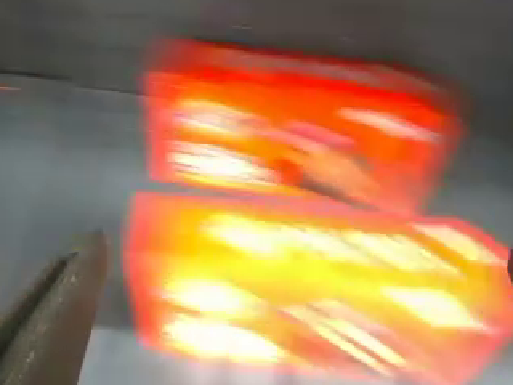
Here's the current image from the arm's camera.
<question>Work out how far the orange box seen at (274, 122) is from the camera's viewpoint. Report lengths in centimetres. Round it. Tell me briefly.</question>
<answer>Looks like 38 centimetres.</answer>
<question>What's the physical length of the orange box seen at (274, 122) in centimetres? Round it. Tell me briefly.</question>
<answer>Estimated 26 centimetres.</answer>
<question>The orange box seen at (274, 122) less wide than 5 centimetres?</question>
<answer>no</answer>
